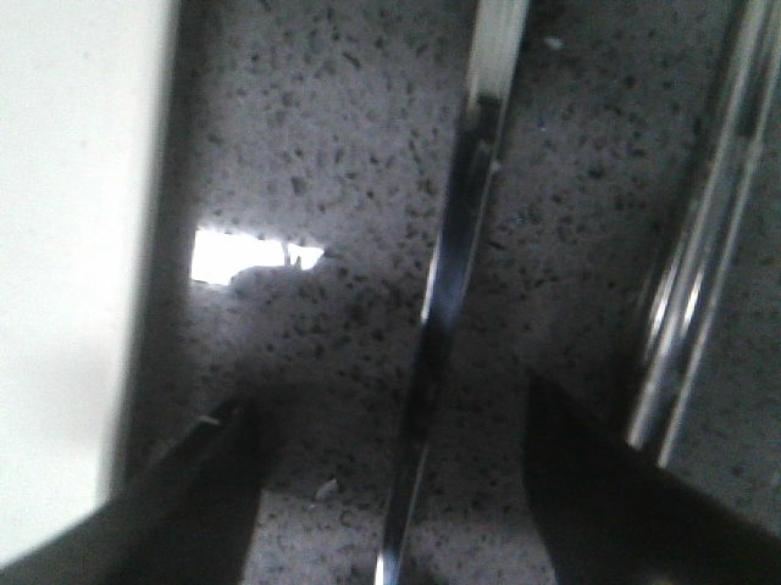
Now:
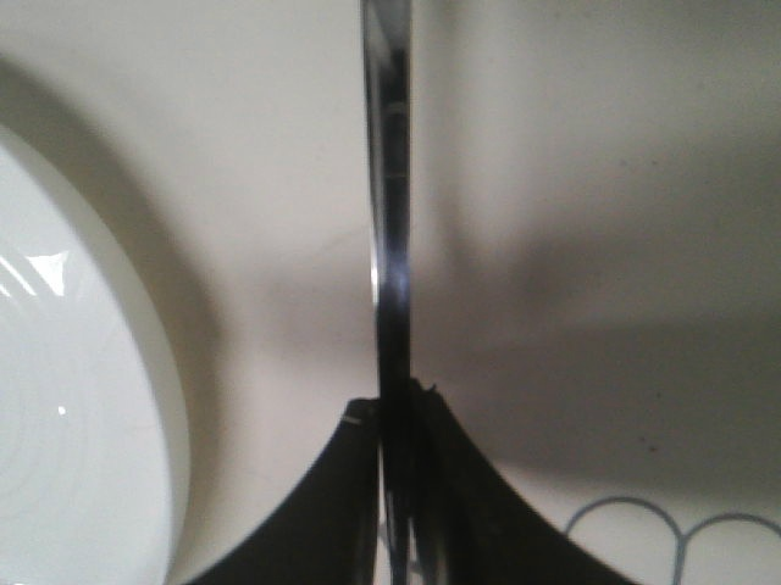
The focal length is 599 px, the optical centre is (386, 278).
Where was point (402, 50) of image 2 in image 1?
moved
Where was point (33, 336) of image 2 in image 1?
out of view
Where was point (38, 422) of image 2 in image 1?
out of view
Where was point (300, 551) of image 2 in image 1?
on the gripper
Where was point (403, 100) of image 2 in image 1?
moved
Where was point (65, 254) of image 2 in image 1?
out of view
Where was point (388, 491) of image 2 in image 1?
moved
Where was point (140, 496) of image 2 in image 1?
out of view
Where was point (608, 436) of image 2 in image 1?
out of view
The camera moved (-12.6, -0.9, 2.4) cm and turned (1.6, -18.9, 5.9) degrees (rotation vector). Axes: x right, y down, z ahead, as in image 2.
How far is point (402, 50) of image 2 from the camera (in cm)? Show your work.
Same point in image 1: it moved, so can't triangulate
Depth by eye: about 9.5 cm
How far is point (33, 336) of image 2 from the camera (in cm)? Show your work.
Same point in image 1: out of view, so can't triangulate
Depth by eye: about 16.9 cm
